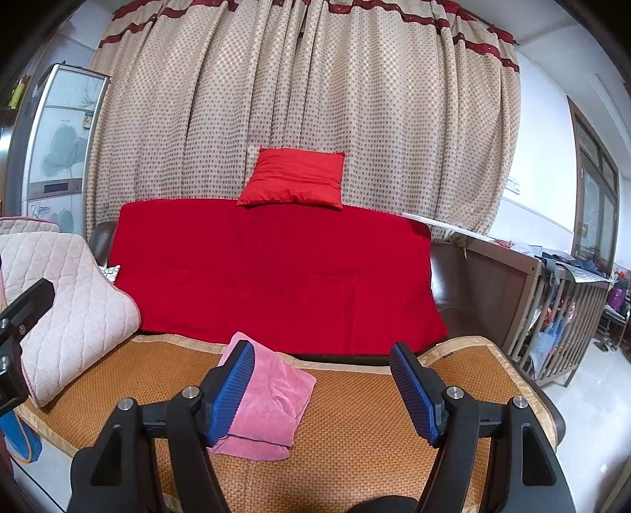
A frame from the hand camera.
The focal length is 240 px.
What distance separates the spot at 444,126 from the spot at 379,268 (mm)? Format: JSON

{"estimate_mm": 867}

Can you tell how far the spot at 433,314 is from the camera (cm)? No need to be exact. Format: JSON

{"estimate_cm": 82}

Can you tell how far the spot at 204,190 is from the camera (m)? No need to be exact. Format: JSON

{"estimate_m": 1.01}

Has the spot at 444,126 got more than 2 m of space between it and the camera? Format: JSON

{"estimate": false}

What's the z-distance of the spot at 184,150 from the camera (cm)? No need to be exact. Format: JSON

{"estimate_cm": 92}

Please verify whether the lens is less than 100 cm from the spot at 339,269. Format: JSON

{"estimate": true}

